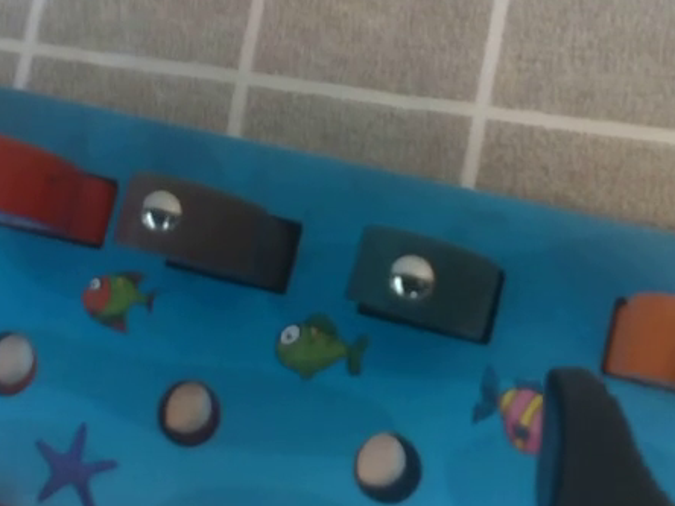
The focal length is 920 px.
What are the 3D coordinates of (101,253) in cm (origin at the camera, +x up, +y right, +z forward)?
(0.0, -4.7, 18.3)

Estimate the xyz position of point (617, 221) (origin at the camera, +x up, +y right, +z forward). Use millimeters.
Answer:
(6, 53, 173)

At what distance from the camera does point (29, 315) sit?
18.5 cm

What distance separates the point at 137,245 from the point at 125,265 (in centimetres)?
3.8

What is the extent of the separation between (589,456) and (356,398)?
8.7 centimetres

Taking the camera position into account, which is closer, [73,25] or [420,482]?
[420,482]

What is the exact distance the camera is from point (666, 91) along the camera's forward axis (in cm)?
17.5

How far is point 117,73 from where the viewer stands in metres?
0.20

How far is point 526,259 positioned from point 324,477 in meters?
0.06

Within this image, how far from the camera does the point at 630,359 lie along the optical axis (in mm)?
142

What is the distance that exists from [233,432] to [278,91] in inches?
2.71

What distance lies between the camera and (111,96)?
19.4 centimetres

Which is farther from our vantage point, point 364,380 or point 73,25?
point 73,25

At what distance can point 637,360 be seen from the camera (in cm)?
14.0

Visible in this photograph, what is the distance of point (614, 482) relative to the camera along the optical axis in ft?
0.27

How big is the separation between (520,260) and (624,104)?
37 millimetres

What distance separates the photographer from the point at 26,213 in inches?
6.27

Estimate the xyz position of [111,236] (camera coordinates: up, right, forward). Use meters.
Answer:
(0.003, -0.045, 0.184)

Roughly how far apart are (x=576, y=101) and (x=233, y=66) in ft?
0.23

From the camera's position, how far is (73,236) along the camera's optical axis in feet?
0.59
